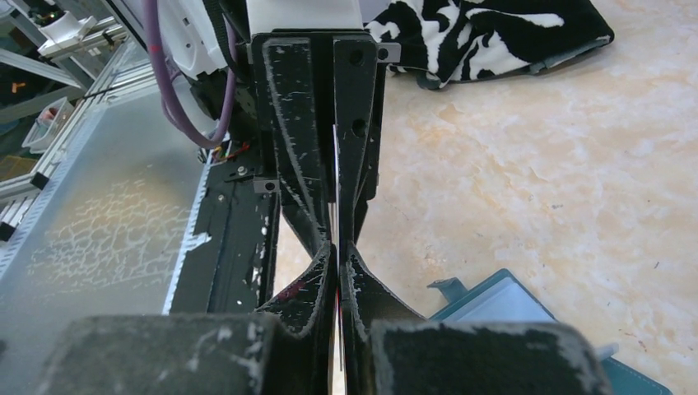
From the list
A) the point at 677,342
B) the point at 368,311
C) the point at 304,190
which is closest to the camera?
the point at 368,311

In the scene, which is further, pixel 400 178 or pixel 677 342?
pixel 400 178

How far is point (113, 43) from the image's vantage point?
44.86 inches

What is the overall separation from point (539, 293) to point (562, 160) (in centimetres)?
15.7

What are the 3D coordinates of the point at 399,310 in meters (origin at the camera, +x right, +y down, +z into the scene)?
(0.011, 0.025, 0.080)

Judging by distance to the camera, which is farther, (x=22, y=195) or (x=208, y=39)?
(x=22, y=195)

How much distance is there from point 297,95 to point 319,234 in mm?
66

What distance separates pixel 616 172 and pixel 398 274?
244mm

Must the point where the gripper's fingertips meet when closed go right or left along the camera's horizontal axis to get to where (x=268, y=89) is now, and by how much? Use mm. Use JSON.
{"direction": "left", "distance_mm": 38}

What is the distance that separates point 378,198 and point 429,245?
0.297 feet

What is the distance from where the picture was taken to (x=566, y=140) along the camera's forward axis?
0.40 m

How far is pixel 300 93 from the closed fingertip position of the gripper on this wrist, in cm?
7.6

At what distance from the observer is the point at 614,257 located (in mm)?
311

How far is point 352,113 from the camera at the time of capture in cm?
17.3

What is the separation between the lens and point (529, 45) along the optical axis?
0.45 meters

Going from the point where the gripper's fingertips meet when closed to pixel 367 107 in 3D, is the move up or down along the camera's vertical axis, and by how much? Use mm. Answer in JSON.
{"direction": "up", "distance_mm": 65}

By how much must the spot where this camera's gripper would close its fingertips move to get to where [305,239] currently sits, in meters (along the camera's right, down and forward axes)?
(-0.019, 0.000, 0.042)

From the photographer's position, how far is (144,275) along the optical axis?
0.47 meters

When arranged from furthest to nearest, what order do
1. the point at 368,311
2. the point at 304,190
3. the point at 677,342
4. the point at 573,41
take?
the point at 573,41, the point at 677,342, the point at 304,190, the point at 368,311

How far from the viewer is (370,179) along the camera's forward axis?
221mm

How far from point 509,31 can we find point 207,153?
0.48 meters

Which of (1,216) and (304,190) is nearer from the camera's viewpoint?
(304,190)

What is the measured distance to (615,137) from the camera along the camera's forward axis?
0.38 meters

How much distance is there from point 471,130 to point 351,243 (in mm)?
361

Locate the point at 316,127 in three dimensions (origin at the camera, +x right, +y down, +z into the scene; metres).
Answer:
(-0.016, -0.035, 0.171)

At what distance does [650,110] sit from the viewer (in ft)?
1.27

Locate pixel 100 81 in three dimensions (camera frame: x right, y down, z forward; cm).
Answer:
(-67.6, -32.1, 95.7)
